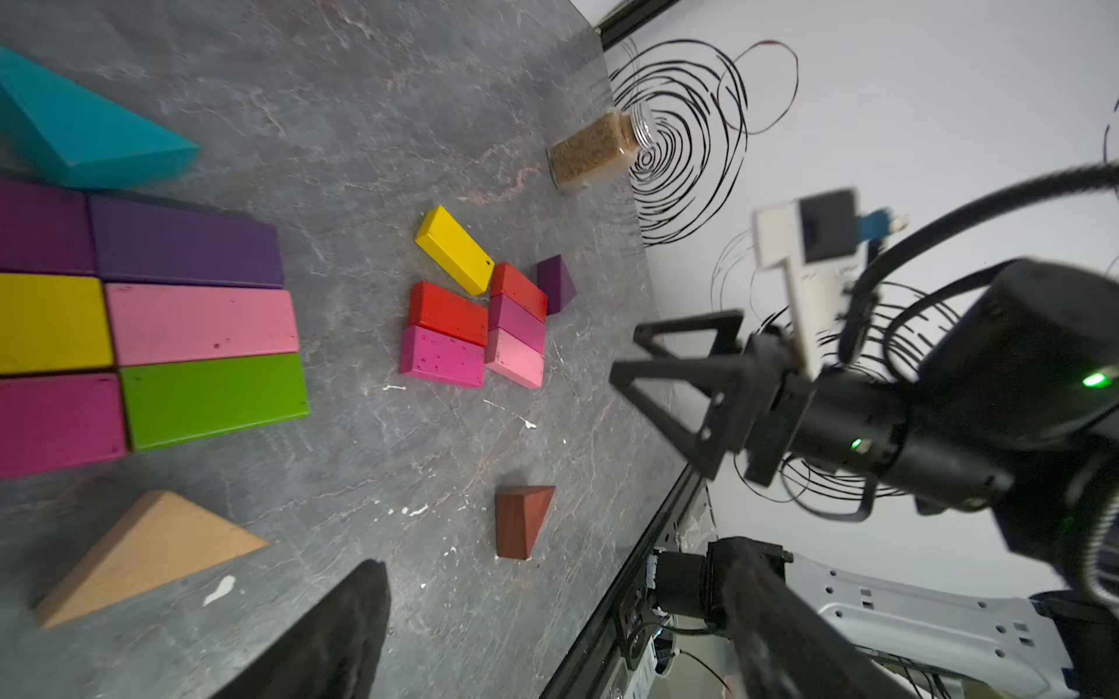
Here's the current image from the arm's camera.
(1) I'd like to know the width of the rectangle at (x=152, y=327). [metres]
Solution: 0.03m
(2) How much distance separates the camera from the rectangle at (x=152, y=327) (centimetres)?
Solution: 15cm
